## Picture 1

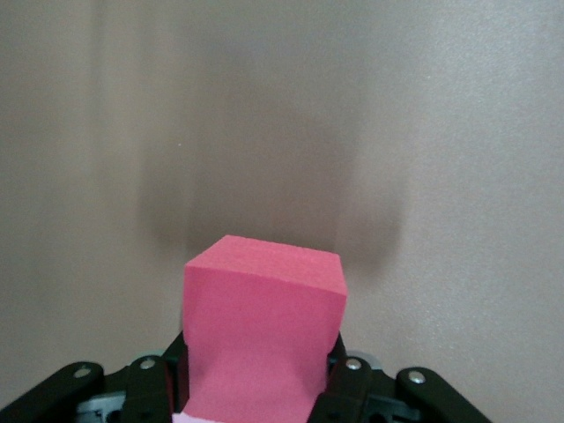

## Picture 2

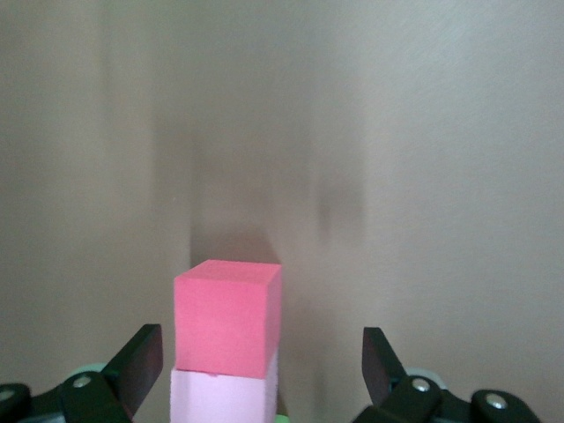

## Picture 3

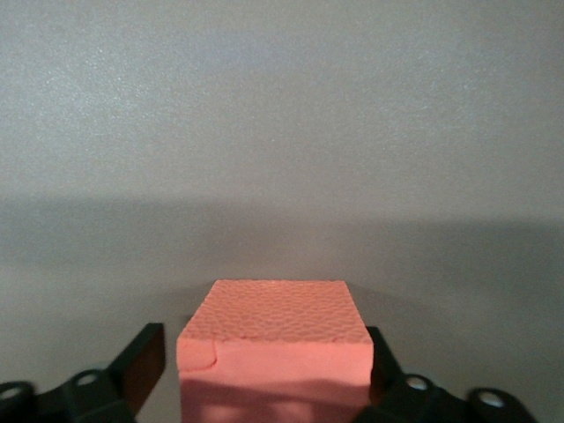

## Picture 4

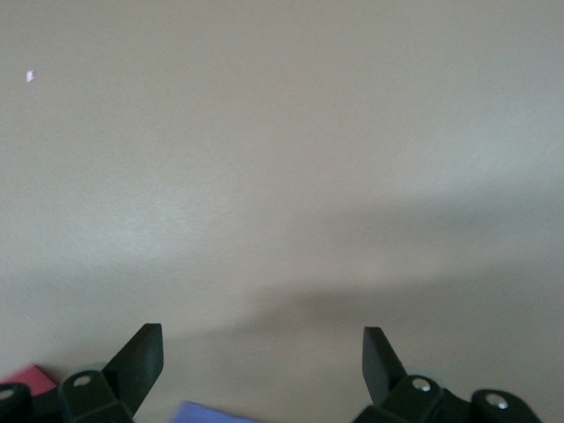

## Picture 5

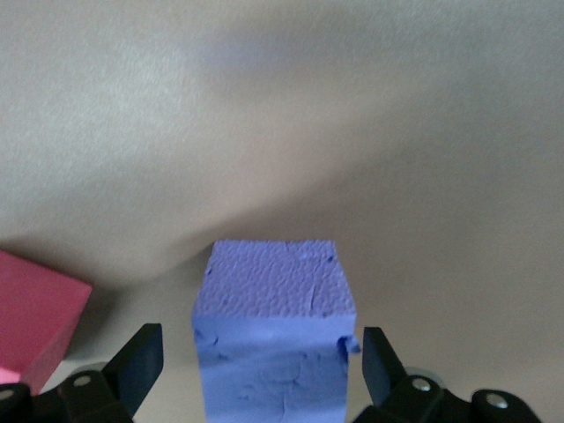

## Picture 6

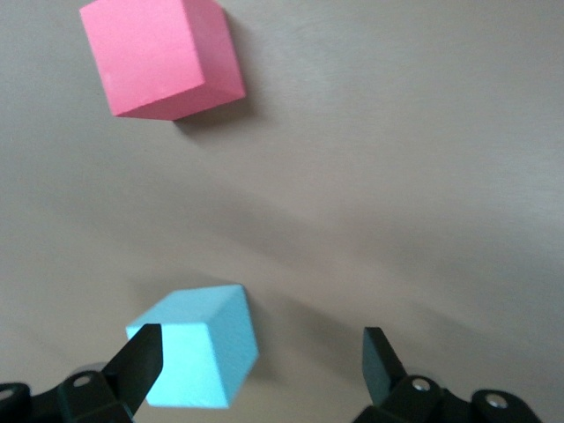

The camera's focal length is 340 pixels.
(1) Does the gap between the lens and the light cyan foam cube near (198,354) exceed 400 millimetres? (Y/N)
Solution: N.
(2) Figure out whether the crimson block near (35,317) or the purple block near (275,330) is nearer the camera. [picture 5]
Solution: The purple block.
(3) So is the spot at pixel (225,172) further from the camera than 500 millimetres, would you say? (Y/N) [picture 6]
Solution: N.
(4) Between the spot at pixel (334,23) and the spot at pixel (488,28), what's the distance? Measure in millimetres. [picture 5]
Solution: About 67 millimetres.
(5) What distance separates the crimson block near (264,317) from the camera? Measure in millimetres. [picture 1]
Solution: About 120 millimetres.
